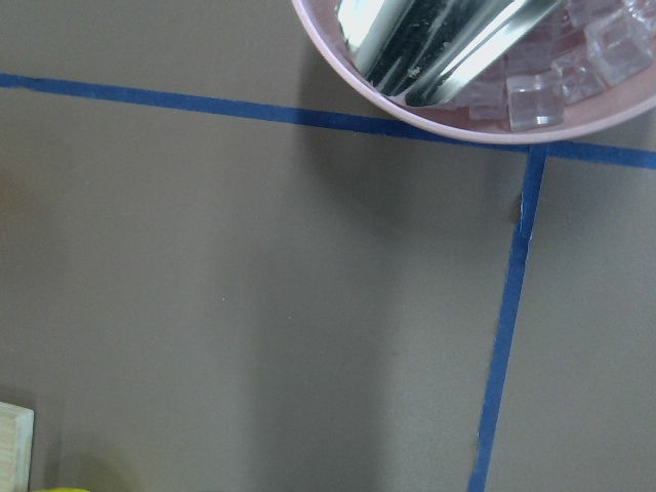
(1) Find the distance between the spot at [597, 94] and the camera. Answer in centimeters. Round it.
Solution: approx. 23 centimeters
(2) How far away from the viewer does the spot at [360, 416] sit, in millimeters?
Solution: approx. 306 millimeters
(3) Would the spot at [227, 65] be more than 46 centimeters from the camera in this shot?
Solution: no
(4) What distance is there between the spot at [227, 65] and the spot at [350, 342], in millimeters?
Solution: approx. 197 millimeters
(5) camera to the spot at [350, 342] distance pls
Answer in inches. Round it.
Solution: approx. 12 inches
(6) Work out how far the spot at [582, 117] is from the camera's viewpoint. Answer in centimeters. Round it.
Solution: approx. 22 centimeters
